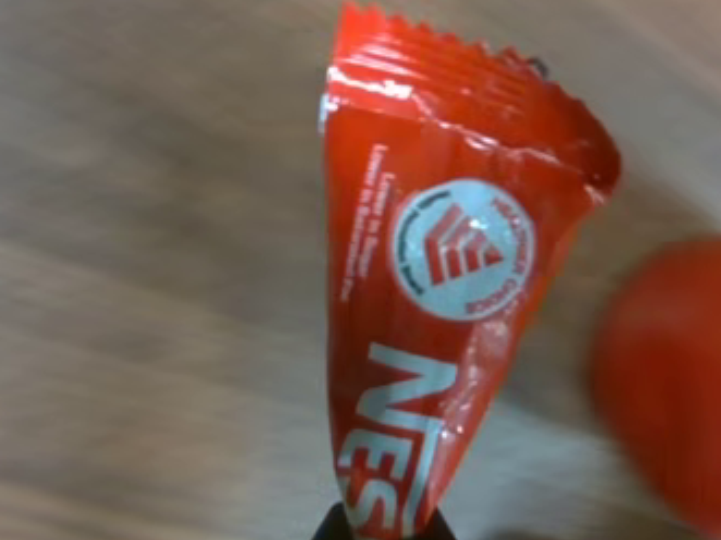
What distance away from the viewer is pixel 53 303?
116 mm

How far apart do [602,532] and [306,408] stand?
9.0 cm

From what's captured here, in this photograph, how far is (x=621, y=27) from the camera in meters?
0.139

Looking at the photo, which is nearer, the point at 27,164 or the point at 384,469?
the point at 384,469

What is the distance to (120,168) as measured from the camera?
11.4 centimetres

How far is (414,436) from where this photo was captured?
0.070m

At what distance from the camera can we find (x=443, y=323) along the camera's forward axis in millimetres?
69

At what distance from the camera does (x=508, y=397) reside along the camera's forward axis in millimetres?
152

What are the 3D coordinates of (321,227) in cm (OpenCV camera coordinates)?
(-0.7, -0.8, 12.8)

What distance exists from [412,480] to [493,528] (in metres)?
0.101

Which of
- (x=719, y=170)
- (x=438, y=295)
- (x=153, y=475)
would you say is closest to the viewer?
(x=438, y=295)

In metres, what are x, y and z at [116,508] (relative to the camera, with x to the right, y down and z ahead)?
(-0.044, 0.043, 0.128)

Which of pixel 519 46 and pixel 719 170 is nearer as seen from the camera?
pixel 519 46

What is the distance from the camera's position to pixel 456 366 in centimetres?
7.0

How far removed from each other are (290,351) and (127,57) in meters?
0.057

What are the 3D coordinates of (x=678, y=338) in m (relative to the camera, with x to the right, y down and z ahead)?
(0.060, 0.013, 0.130)

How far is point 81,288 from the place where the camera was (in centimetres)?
11.7

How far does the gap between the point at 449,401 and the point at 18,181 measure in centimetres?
7.7

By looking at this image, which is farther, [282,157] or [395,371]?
[282,157]

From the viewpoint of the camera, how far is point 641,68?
14.2cm

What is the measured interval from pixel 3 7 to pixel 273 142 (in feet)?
0.142

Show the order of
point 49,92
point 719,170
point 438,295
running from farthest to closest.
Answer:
1. point 719,170
2. point 49,92
3. point 438,295

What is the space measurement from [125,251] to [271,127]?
1.24 inches
